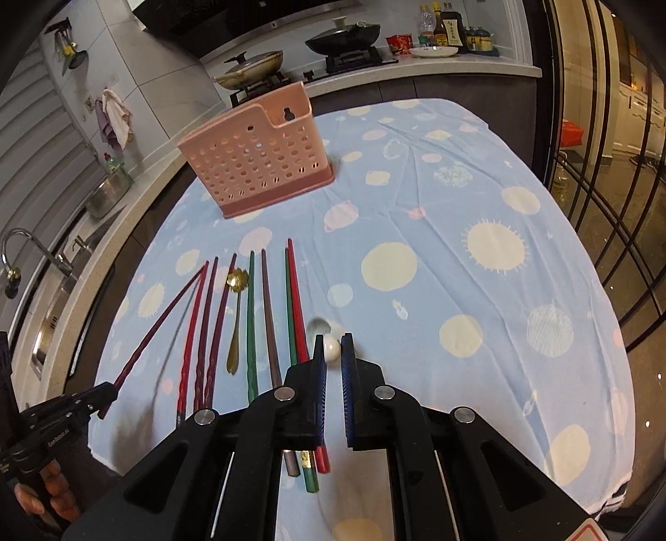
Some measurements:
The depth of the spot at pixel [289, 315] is 22.8 centimeters.
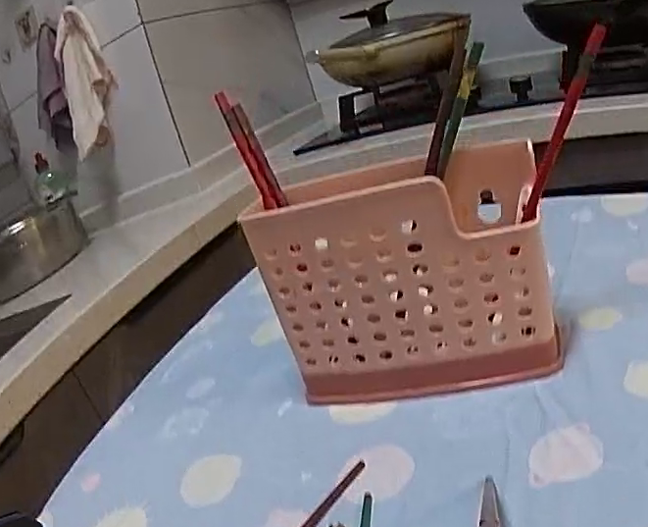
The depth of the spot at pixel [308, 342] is 41.4 centimeters.
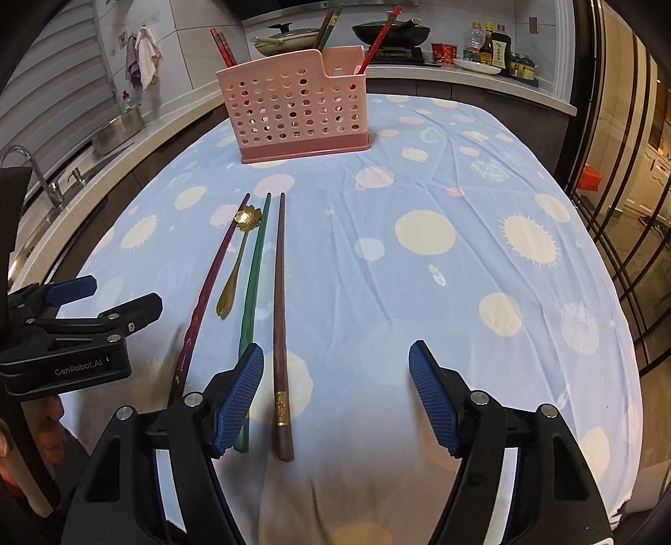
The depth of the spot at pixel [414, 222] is 21.1 centimeters.
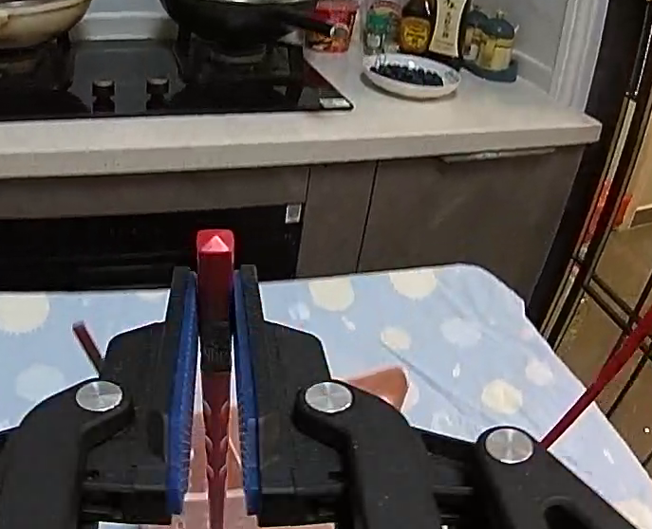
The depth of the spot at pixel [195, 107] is 90.5 centimeters.
